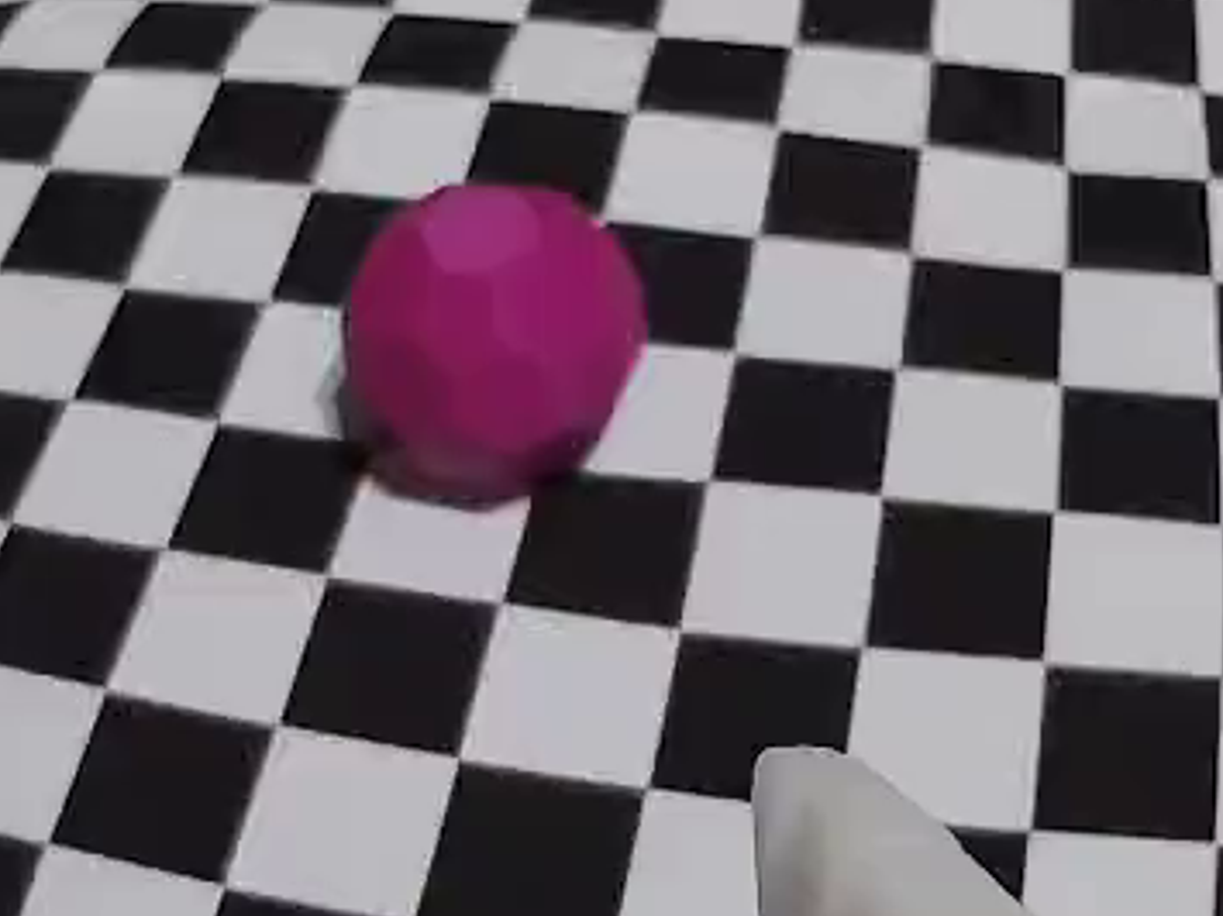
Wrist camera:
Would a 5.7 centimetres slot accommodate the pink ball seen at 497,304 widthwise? yes
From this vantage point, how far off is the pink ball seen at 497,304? 19.8 centimetres
